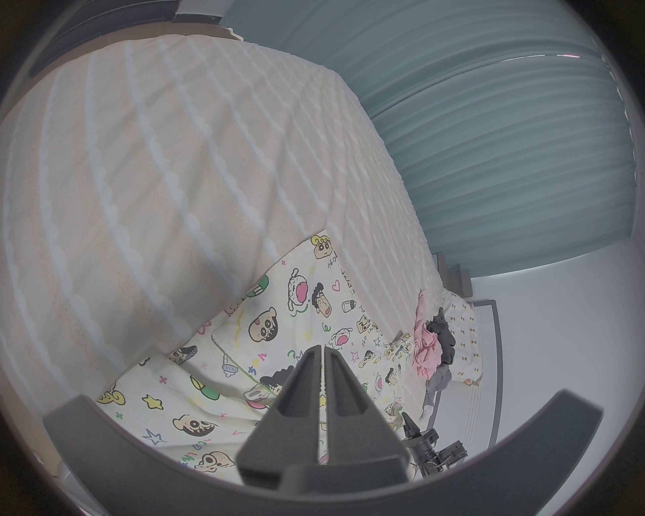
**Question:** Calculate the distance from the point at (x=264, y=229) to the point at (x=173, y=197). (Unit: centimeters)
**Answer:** Measured in 3D, the distance from the point at (x=264, y=229) to the point at (x=173, y=197) is 12.5 centimeters.

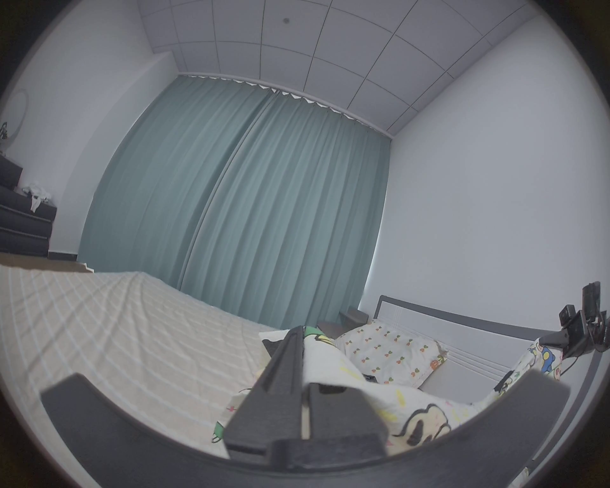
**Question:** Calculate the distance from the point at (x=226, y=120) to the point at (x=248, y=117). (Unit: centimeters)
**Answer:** Measured in 3D, the distance from the point at (x=226, y=120) to the point at (x=248, y=117) is 24.4 centimeters.

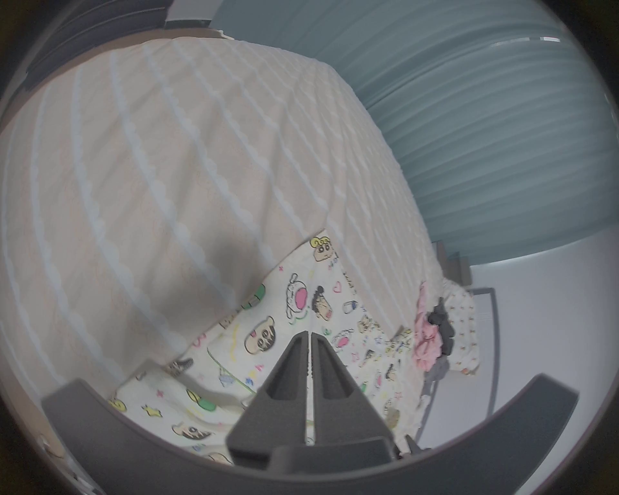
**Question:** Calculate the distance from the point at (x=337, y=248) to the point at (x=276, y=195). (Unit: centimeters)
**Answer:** Measured in 3D, the distance from the point at (x=337, y=248) to the point at (x=276, y=195) is 15.0 centimeters.

